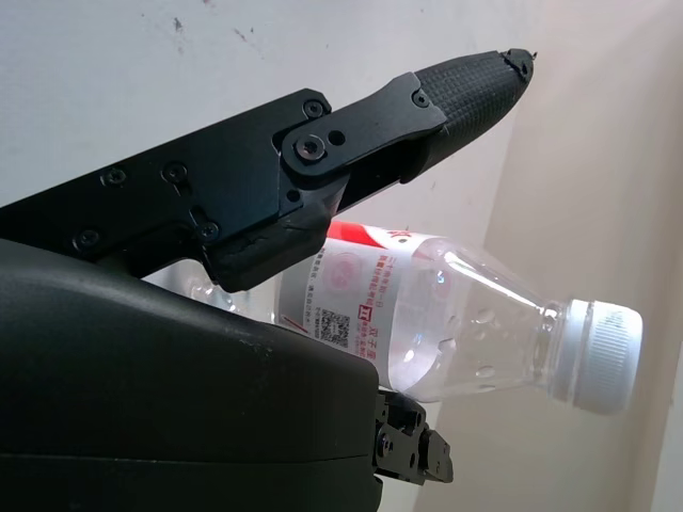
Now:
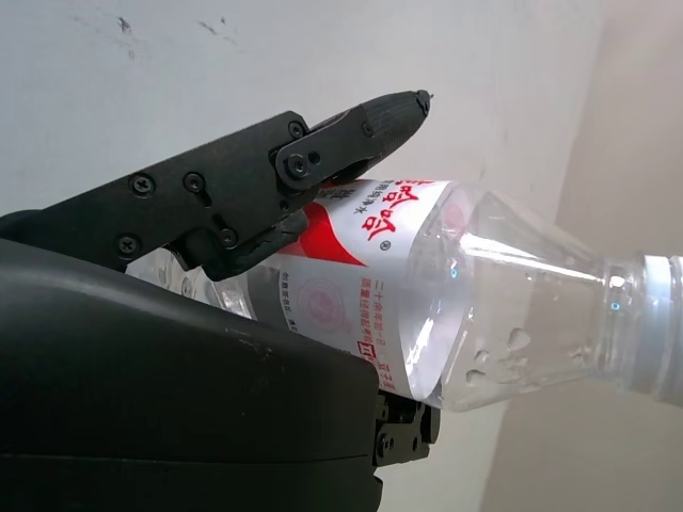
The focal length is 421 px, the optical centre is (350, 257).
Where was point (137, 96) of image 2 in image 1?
[182, 88]
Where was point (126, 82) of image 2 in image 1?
[175, 75]
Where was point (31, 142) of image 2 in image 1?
[97, 119]
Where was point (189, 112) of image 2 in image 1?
[221, 106]
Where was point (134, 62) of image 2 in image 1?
[183, 58]
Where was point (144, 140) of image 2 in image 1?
[184, 127]
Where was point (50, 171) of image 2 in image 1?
[109, 146]
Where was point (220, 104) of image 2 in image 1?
[245, 102]
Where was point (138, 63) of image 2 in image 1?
[185, 59]
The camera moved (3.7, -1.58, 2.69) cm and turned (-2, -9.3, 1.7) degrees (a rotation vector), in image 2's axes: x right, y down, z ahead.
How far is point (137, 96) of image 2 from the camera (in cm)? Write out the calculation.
Same point in image 1: (182, 88)
Lens distortion: small
Corrected for the turn = (182, 88) rotated by (2, 9.3, -1.7) degrees = (250, 84)
Disparity in x = 250 - 137 = 113 px
Pixels from centre = 250 - 350 = -100 px
Depth = (focal length · move right - pixels from centre · move ahead) / disparity = (421 · 3.7 - (-100) · 2.69) / 113 = (1557.7 - (-269)) / 113 = 1826.7 / 113 = 16.2 cm
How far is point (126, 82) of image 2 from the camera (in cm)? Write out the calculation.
Same point in image 1: (175, 75)
Lens distortion: small
Corrected for the turn = (175, 75) rotated by (2, 9.3, -1.7) degrees = (244, 72)
Disparity in x = 244 - 126 = 118 px
Pixels from centre = 244 - 350 = -106 px
Depth = (focal length · move right - pixels from centre · move ahead) / disparity = (421 · 3.7 - (-106) · 2.69) / 118 = (1557.7 - (-285.14)) / 118 = 1842.84 / 118 = 15.6 cm
